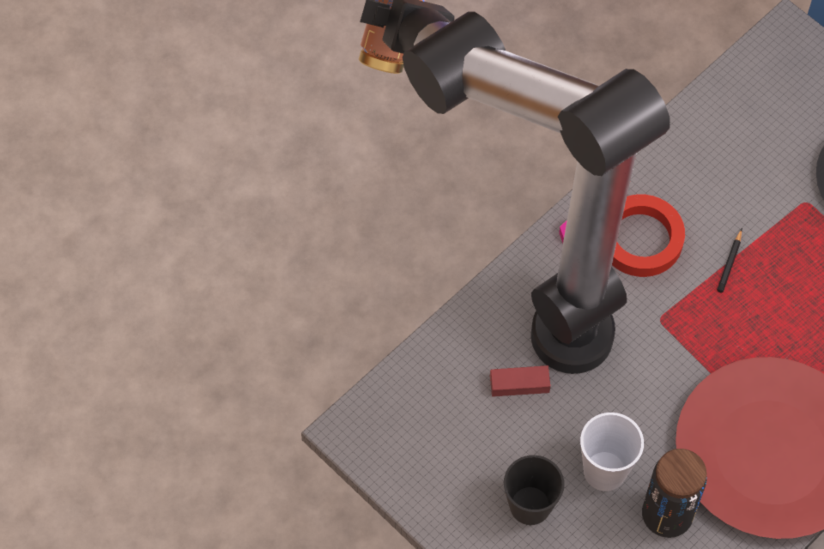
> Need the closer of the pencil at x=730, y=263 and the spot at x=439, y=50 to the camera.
The spot at x=439, y=50.
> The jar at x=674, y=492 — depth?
Roughly 2.45 m.
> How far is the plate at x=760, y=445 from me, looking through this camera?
Roughly 2.63 m.
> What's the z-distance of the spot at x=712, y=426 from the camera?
Roughly 2.64 m.
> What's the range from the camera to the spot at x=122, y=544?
Roughly 3.47 m.
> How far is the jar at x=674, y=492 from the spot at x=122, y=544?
Roughly 1.30 m.
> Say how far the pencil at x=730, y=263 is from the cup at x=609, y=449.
Roughly 0.31 m.
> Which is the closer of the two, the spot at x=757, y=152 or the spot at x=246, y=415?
The spot at x=757, y=152.
